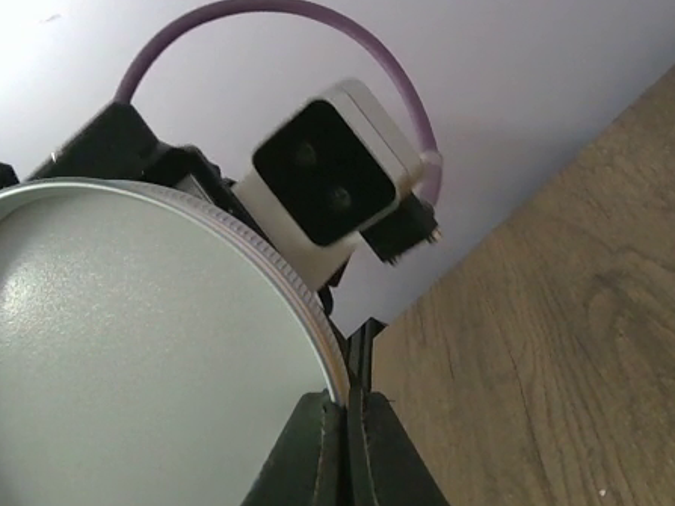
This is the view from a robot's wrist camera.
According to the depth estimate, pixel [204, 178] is 21.8 centimeters from the camera.
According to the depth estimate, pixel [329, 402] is 9.0 centimeters from the camera.
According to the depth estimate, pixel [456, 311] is 64.1 centimeters from the camera.
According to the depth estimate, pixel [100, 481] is 11.6 centimeters from the camera.
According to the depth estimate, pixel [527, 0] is 63.9 centimeters from the camera.
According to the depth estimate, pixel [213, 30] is 66.7 centimeters from the camera.
